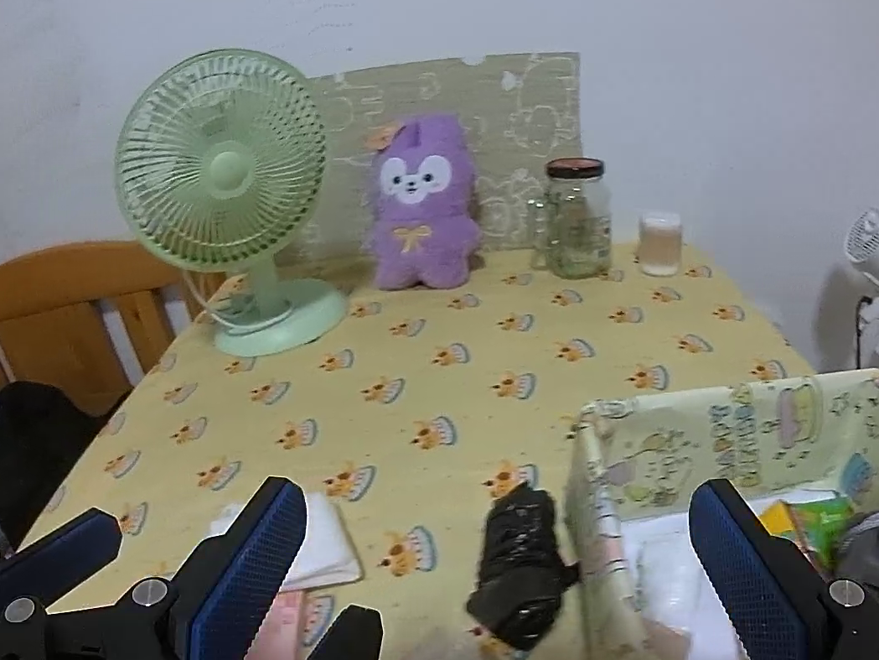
**Question:** Left or right: which way does the purple plush at (422,203) travel to reach the small cotton-swab tub at (659,246) in this shot?
**Answer:** right

**Question:** Going by the photo, to move the small cotton-swab tub at (659,246) to where the wooden chair at (57,304) is, would you go right or left?
**Answer:** left

**Question:** Say whether the purple plush at (422,203) appears up or down from the wooden chair at (57,304) in the image.
**Answer:** up

**Question:** Would you say the wooden chair at (57,304) is farther from the viewer than the green desk fan at (224,195), or closer to the viewer?
**Answer:** farther

**Question:** Judging by depth from the camera, is the green desk fan at (224,195) farther or closer than the purple plush at (422,203)?
**Answer:** closer

**Question:** Which way, up or down in the image, would the green desk fan at (224,195) have to slide to end up at the wooden chair at (57,304)?
**Answer:** down

